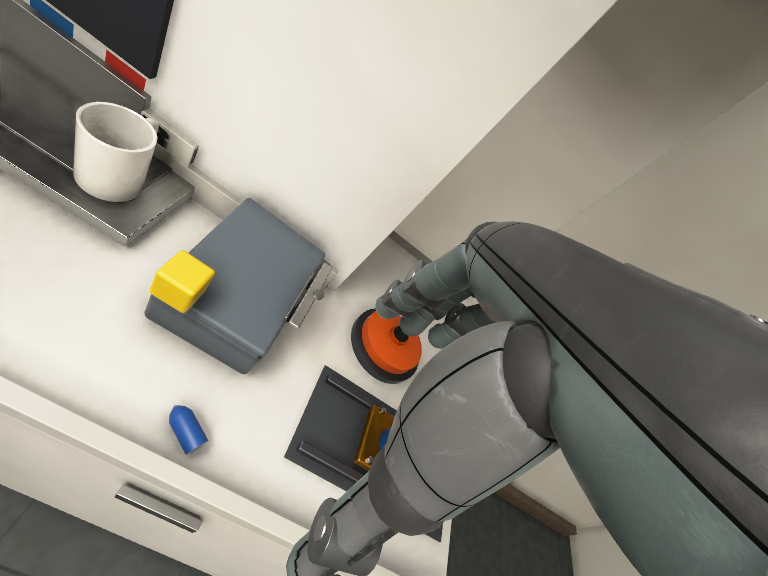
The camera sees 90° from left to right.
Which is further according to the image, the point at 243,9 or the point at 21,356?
the point at 243,9

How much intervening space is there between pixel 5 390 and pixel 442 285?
42.7 cm

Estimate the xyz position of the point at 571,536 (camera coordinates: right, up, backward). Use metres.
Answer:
(1.005, -1.332, -2.041)

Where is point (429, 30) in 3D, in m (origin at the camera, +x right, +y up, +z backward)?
(0.049, 0.275, -0.406)

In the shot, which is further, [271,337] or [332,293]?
[332,293]

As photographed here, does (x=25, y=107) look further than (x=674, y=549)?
Yes

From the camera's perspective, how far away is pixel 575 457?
0.224ft

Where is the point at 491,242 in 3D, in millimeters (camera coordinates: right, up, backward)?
(35, 15, -122)

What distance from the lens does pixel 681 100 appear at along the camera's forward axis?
0.597 m

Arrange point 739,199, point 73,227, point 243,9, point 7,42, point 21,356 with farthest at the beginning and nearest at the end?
1. point 739,199
2. point 7,42
3. point 73,227
4. point 243,9
5. point 21,356

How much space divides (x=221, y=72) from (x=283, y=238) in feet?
0.750

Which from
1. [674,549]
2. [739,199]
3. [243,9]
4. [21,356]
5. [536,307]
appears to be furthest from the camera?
[739,199]

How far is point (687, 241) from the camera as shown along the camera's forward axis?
916 mm

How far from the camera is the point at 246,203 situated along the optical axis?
0.576 metres

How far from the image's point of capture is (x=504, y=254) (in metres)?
0.112

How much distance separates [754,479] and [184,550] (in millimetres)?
1165

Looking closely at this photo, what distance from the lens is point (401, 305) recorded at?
0.209m

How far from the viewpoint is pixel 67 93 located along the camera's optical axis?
0.547 meters

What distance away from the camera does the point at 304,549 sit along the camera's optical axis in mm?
142

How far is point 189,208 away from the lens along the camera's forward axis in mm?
606

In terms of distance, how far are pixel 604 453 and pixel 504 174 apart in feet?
2.444

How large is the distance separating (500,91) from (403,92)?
0.364 ft

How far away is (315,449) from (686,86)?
2.517ft
